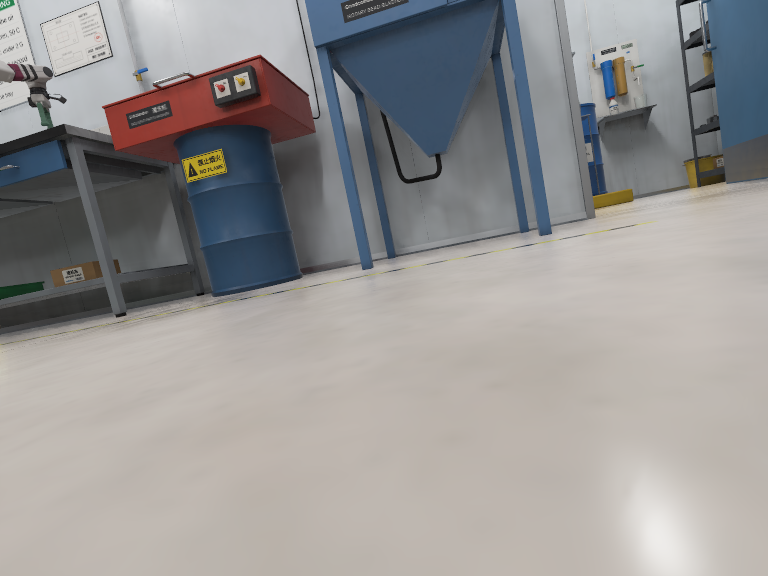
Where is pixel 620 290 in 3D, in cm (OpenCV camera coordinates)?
(23.1, 0.2, 40.7)

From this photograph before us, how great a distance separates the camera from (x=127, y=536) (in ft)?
0.54

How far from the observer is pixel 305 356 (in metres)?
0.40

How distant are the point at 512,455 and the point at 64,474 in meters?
0.25

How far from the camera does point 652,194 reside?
14.981 feet

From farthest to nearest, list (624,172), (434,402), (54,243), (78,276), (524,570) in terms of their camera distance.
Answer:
1. (624,172)
2. (54,243)
3. (78,276)
4. (434,402)
5. (524,570)

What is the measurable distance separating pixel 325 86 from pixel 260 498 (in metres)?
1.65

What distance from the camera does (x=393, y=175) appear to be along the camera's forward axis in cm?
222.5

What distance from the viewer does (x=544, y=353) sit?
0.27 m

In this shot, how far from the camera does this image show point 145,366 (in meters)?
0.52

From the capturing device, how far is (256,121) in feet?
5.99

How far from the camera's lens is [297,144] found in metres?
2.30

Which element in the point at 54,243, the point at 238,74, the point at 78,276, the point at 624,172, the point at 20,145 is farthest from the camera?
the point at 624,172

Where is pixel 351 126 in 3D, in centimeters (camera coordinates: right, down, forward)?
(-17.4, -86.6, 223.0)

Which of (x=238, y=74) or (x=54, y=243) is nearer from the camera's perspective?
(x=238, y=74)

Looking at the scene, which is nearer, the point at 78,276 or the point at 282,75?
the point at 282,75

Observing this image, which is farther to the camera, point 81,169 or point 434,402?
point 81,169

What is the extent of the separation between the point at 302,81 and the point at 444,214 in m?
1.05

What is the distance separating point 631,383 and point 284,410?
0.20m

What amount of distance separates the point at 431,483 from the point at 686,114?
5.64m

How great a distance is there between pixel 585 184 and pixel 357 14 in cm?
130.4

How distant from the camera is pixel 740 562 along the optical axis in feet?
0.33

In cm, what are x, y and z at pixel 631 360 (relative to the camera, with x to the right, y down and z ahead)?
(13.9, 4.1, 23.3)
